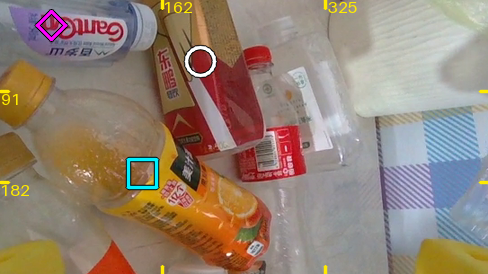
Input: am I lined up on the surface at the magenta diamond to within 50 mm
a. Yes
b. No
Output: b
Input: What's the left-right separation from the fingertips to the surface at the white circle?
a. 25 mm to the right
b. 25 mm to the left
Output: b
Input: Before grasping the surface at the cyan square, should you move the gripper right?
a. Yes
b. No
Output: b
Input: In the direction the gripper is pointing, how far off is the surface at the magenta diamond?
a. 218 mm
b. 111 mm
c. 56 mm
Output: b
